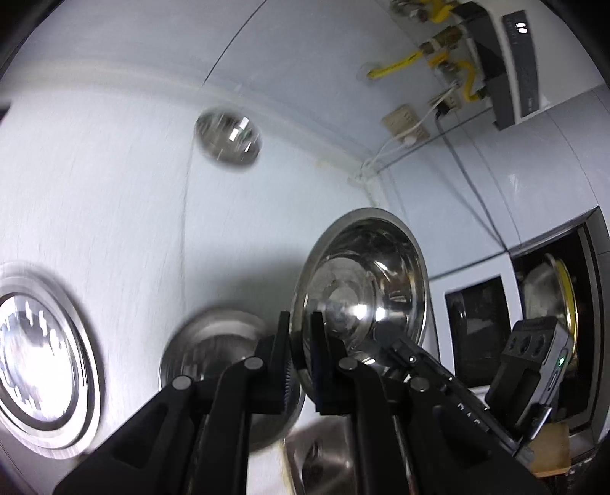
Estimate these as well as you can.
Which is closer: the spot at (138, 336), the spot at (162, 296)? The spot at (138, 336) is closer to the camera.
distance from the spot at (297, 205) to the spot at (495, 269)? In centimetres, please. The distance is about 49 cm.
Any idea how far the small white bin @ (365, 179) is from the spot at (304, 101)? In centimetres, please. I can't spot any small white bin.
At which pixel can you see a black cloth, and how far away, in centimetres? I can't tell, because I don't see any black cloth.
